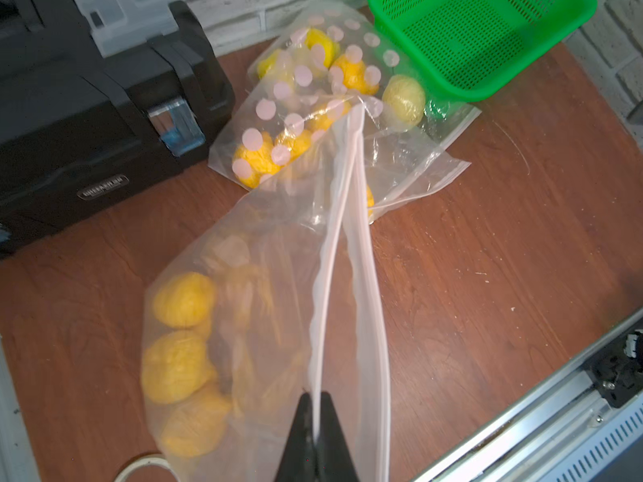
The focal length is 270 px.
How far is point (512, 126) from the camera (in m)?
0.520
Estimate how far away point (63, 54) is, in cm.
27.7
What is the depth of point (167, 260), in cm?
41.0
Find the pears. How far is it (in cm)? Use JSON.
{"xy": [181, 298], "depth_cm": 32.9}
